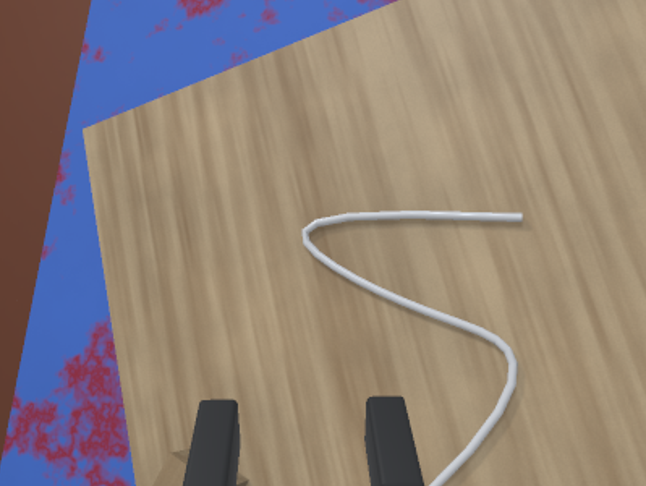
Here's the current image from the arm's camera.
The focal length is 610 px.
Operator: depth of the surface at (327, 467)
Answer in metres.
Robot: About 0.259 metres.
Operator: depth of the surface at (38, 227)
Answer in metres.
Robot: About 1.080 metres.
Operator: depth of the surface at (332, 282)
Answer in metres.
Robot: About 0.276 metres.
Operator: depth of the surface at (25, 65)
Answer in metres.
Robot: About 1.169 metres.
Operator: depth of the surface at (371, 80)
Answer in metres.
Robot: About 0.292 metres.
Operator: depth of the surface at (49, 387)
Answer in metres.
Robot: About 0.307 metres.
